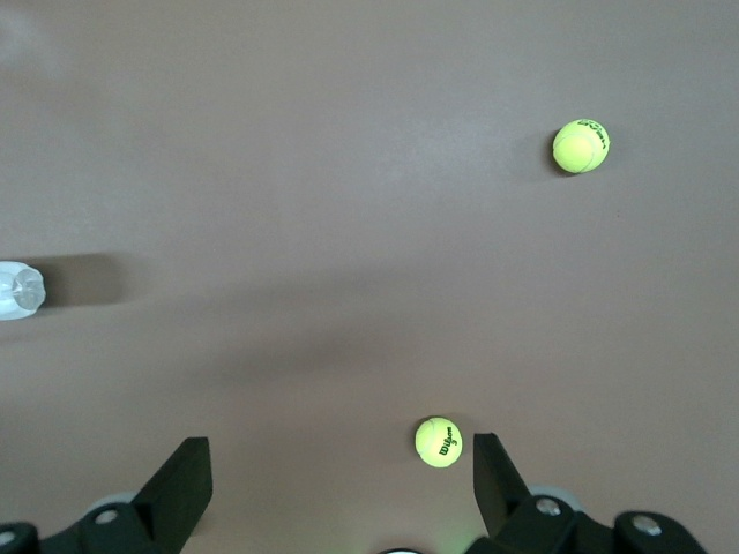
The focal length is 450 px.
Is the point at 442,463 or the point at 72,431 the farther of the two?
the point at 72,431

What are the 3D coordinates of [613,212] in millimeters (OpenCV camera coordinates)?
(338, -92, 622)

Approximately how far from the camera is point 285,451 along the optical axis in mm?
700

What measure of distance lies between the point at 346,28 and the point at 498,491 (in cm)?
62.2

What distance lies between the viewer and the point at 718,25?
57.9cm

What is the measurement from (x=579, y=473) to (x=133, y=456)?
2.313 ft

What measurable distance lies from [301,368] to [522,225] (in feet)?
1.264

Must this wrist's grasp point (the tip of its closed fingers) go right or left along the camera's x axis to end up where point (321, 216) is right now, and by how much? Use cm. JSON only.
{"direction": "left", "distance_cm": 6.2}

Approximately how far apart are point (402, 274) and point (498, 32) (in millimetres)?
349

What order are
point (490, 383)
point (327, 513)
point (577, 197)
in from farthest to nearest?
point (327, 513) → point (490, 383) → point (577, 197)

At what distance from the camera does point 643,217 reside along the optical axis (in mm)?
622

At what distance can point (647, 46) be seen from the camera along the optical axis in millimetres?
586

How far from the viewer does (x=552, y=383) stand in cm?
66.6

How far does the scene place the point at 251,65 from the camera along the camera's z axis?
609 millimetres

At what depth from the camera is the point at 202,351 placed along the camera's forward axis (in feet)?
2.227

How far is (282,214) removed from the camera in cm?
64.1

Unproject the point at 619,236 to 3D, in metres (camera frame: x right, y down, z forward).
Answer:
(0.349, -0.060, 0.627)

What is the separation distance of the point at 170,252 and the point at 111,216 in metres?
0.100

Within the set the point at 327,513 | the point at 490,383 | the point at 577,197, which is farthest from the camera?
the point at 327,513

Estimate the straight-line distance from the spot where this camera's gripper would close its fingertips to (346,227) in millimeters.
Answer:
496

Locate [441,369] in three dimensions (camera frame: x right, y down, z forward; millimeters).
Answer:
(104, 136, 669)

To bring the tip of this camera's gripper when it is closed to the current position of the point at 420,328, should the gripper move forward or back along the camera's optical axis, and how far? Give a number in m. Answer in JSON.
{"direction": "forward", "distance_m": 0.496}

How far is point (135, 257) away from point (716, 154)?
2.736 feet

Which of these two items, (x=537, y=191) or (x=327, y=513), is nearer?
(x=537, y=191)

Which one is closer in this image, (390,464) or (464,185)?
(464,185)

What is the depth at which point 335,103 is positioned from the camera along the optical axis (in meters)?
0.613

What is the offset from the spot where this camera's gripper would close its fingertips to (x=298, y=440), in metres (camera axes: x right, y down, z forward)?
(-0.105, 0.193, 0.533)
